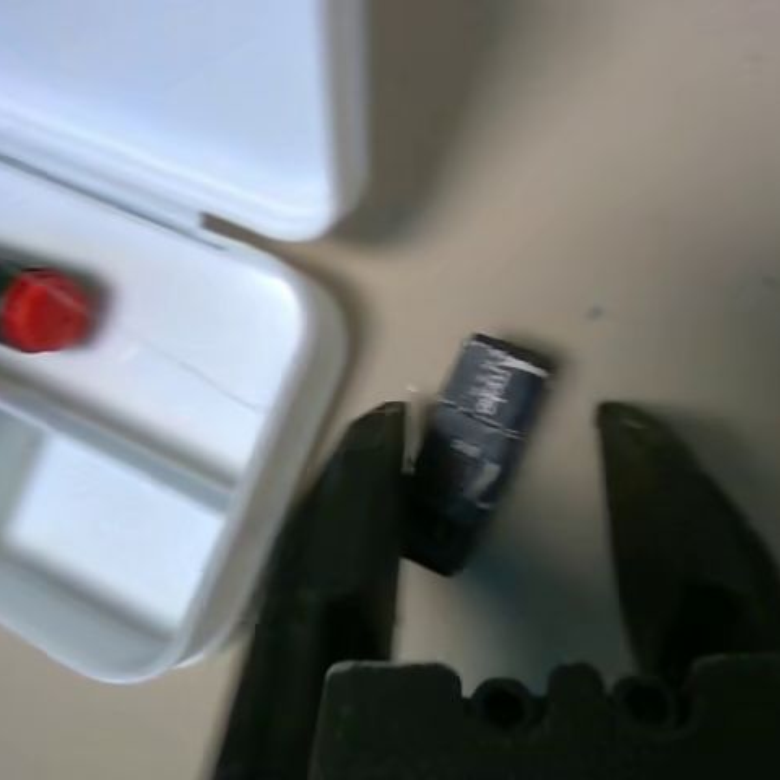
- I need the length of the grey block @ (480, 437).
- roughly 4.3 cm
- width of the grey block @ (480, 437)?
- roughly 1.8 cm
- i need the depth for the grey block @ (480, 437)
- roughly 11.3 cm
